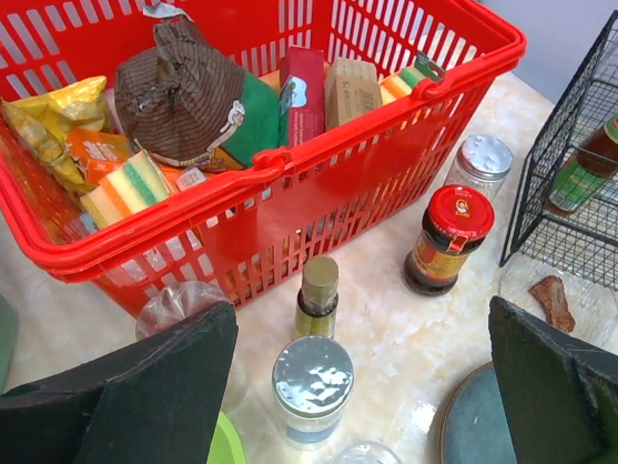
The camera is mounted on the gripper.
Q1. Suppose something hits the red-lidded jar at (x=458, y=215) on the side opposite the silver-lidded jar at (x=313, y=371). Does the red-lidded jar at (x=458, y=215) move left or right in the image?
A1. left

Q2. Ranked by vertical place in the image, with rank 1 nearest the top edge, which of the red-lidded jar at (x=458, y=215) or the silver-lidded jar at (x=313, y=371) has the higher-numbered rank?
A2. the silver-lidded jar

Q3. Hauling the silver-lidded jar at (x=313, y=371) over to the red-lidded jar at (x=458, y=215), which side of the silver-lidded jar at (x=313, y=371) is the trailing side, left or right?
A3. left

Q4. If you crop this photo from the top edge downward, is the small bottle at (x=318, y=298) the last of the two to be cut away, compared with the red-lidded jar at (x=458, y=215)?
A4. yes

